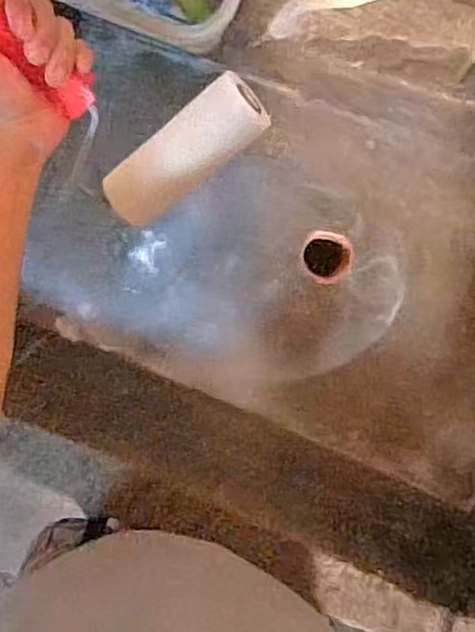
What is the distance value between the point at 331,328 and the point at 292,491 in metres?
0.19

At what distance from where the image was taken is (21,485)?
598 mm

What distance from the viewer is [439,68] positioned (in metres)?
0.61

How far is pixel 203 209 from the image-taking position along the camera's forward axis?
741 mm

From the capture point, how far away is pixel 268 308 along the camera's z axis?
0.75 meters

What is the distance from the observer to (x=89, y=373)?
0.66 m

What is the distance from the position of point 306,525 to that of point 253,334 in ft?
0.72

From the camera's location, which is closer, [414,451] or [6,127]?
[6,127]

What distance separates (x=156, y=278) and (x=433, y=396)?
342mm

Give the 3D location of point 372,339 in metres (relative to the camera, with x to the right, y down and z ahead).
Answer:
(0.153, 0.026, 0.743)

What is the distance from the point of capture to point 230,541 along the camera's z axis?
1.934ft

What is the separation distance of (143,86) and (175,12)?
0.487 feet

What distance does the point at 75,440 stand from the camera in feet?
2.01

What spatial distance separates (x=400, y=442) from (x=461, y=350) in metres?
0.12

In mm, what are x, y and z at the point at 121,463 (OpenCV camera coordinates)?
(-112, 141, 608)

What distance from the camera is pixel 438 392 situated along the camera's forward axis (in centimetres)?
73.4

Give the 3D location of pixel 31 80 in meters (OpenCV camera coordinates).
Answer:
(-0.129, -0.148, 0.384)

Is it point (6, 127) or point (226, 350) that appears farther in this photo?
point (226, 350)

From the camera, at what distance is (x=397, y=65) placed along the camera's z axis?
2.014 feet

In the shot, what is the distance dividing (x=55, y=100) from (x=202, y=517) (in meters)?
0.39

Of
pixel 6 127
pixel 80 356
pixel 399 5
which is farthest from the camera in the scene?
pixel 80 356

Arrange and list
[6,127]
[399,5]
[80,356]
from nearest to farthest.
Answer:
[6,127] < [399,5] < [80,356]

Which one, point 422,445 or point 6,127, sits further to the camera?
point 422,445
